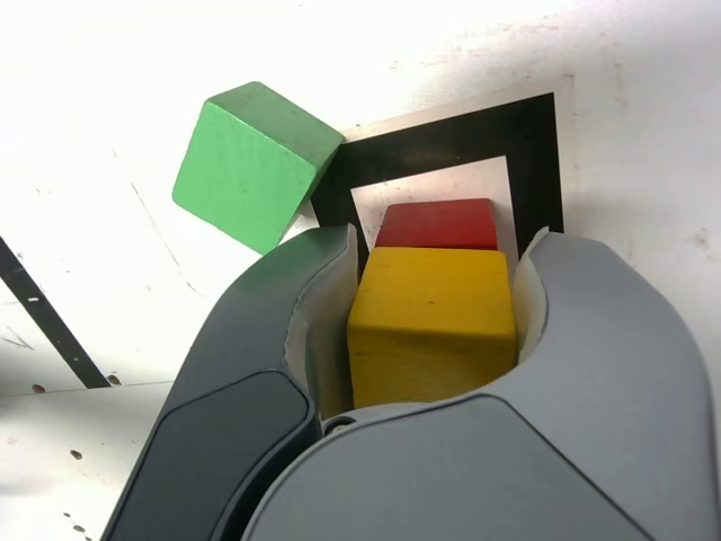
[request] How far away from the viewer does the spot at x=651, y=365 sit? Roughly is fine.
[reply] about 7 cm
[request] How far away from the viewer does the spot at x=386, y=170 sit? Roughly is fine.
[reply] about 17 cm
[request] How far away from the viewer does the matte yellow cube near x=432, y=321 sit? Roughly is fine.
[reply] about 11 cm
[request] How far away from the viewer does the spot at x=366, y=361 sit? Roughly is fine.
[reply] about 11 cm
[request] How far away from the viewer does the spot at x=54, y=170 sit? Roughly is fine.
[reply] about 20 cm
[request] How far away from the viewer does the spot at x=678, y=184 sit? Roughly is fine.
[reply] about 16 cm
